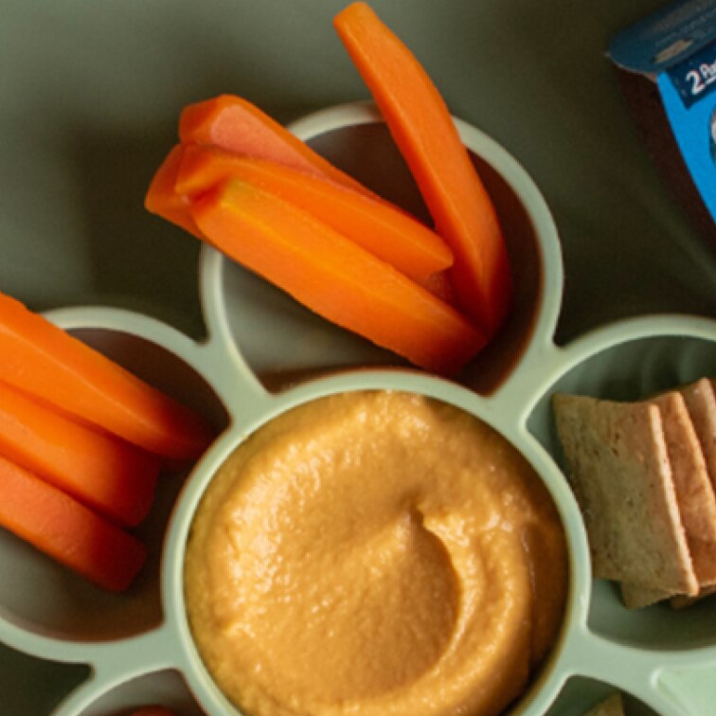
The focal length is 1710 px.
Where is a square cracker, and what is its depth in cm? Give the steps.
Location: (690, 504)
Opposite edges: (677, 393), (701, 586)
Size in the image = √((701 − 677)² + (586 − 393)²) = 194 px
True size ≈ 3.7 cm
Depth = focal length × true size ÷ size in the image = 1710 × 3.7 ÷ 194 = 32.6 cm
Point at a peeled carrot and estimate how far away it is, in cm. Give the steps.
Location: (336, 277)
Opposite edges: (201, 198), (472, 357)
Size in the image = √((472 − 201)² + (357 − 198)²) = 314 px
True size ≈ 5.8 cm
Depth = focal length × true size ÷ size in the image = 1710 × 5.8 ÷ 314 = 31.6 cm
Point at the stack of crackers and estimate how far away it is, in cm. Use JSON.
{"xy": [685, 487], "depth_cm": 32.4}
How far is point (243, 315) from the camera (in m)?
0.339
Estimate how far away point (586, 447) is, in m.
0.340
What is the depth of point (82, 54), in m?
0.347
